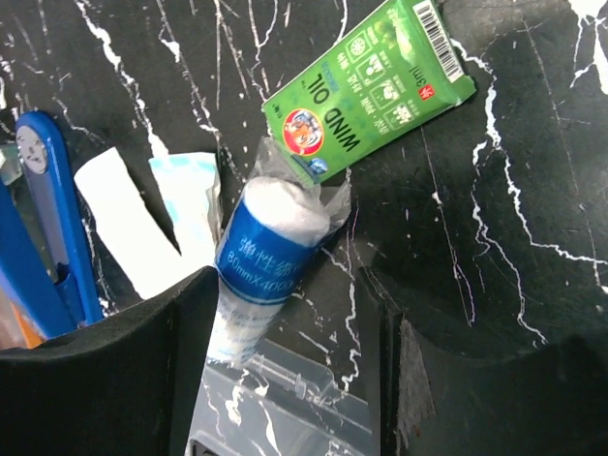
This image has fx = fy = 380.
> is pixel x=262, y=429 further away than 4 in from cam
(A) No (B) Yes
B
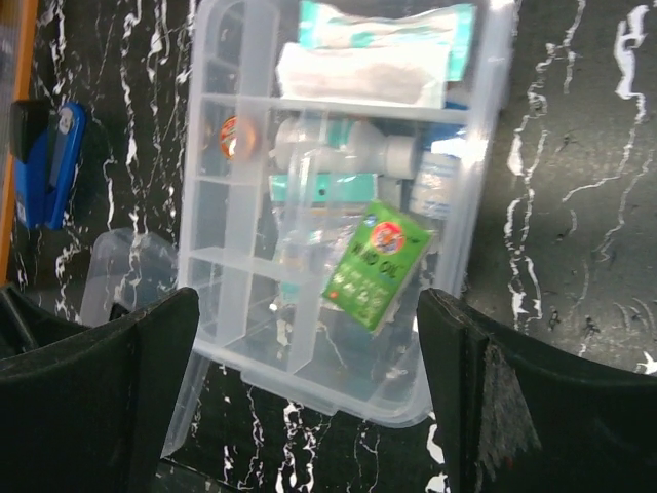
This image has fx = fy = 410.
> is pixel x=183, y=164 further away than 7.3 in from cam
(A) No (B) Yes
B
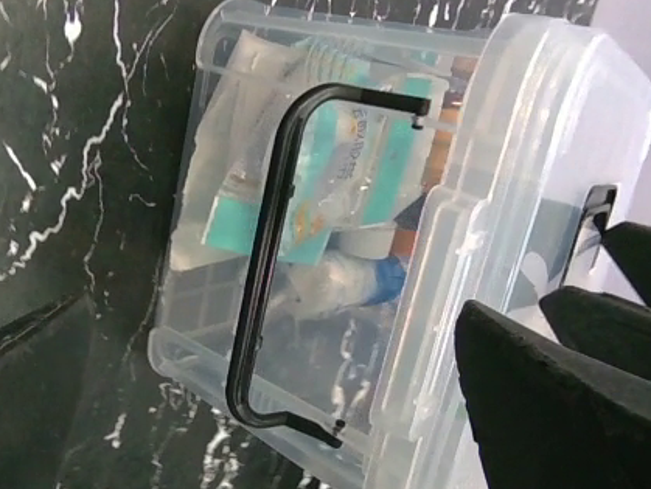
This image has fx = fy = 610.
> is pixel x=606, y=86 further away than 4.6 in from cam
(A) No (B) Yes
B
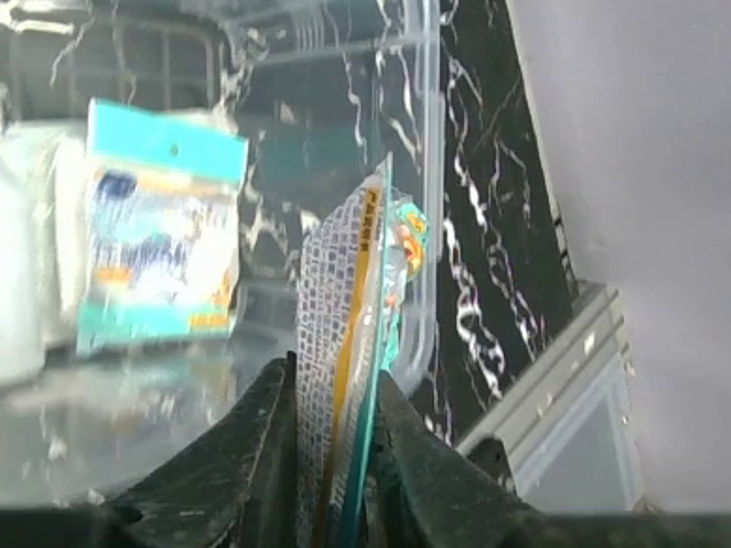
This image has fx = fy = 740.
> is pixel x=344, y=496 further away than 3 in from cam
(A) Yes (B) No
A
